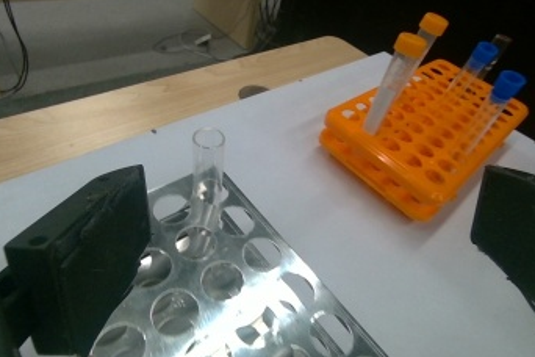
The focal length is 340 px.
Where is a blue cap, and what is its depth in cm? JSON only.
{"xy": [510, 80], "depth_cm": 23.4}
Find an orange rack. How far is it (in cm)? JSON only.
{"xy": [405, 160], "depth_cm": 28.8}
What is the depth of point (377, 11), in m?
1.18
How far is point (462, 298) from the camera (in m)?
0.26
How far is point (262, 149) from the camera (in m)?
0.33
